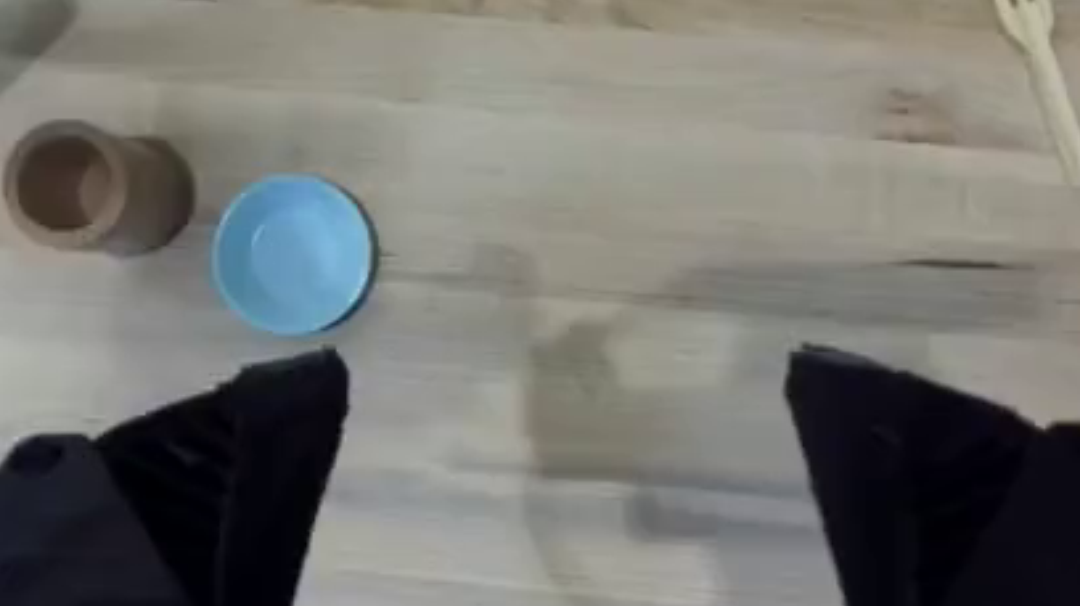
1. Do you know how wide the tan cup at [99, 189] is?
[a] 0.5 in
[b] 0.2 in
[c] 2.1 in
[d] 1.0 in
c
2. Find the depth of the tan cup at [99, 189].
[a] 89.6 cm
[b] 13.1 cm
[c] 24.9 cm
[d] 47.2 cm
d
